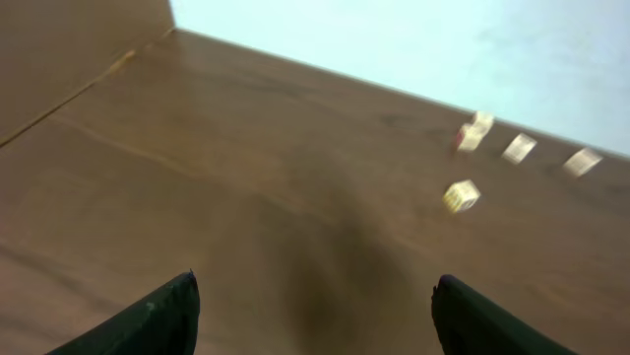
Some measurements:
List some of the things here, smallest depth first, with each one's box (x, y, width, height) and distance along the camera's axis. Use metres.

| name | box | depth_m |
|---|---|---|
| small white cube | [443, 179, 37, 34] | 0.458 |
| small white cube | [564, 148, 38, 29] | 0.533 |
| small white cube | [457, 123, 27, 28] | 0.544 |
| small white cube | [503, 134, 34, 30] | 0.546 |
| small white cube | [472, 111, 22, 25] | 0.568 |

